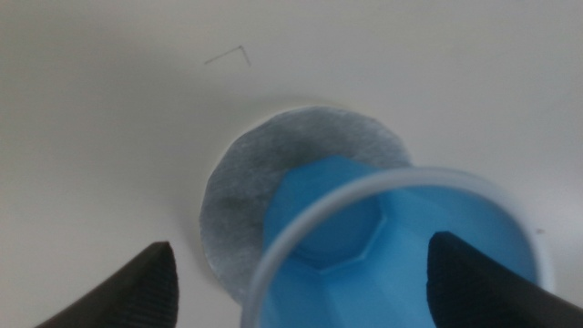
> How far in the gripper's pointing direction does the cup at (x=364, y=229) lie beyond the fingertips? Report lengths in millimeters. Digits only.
63
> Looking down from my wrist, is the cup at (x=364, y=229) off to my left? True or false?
False.
